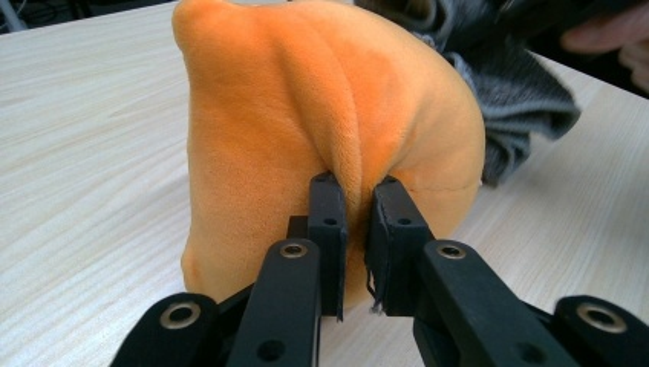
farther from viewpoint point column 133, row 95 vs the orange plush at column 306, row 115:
point column 133, row 95
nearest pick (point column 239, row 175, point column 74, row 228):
point column 239, row 175
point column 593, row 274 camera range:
192 mm
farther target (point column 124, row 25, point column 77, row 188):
point column 124, row 25
